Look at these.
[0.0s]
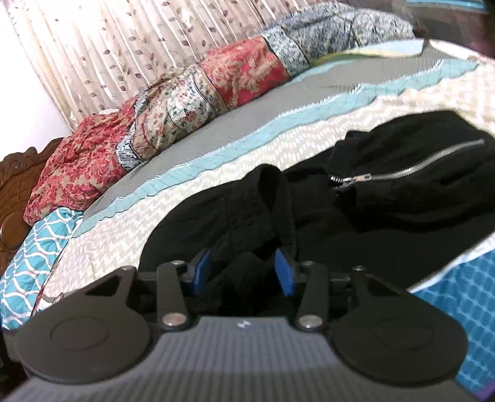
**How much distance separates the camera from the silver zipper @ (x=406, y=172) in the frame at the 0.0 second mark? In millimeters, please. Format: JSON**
{"result_mm": 159}

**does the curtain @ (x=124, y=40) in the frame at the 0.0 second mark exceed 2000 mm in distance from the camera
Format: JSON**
{"result": false}

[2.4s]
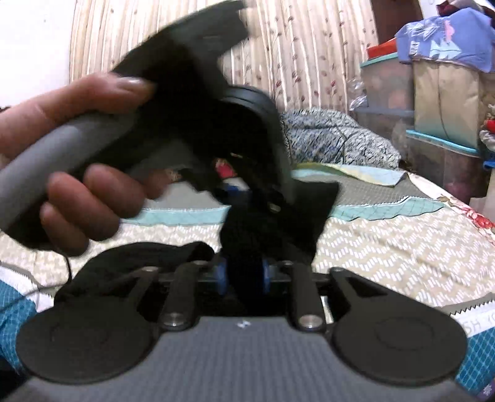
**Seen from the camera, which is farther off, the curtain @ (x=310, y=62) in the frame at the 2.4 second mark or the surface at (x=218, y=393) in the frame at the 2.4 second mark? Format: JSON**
{"result": "curtain @ (x=310, y=62) in the frame at the 2.4 second mark"}

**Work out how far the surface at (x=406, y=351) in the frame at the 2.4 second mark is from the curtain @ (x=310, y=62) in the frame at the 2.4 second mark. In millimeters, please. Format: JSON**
{"result_mm": 1480}

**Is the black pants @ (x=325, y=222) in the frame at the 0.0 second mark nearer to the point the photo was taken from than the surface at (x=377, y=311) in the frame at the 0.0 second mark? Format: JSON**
{"result": false}

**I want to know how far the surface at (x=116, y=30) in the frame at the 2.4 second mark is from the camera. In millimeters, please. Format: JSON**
{"result_mm": 1093}

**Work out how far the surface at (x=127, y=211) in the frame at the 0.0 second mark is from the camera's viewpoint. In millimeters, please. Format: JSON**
{"result_mm": 515}

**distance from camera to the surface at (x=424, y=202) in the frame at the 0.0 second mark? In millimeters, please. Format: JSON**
{"result_mm": 127}

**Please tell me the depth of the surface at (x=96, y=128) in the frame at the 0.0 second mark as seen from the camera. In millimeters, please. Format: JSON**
{"result_mm": 1000}

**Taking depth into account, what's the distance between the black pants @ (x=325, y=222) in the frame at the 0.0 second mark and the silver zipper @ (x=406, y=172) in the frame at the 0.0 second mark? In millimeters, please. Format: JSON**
{"result_mm": 87}

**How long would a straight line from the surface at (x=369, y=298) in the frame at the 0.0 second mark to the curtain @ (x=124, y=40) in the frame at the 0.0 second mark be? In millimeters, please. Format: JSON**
{"result_mm": 1495}

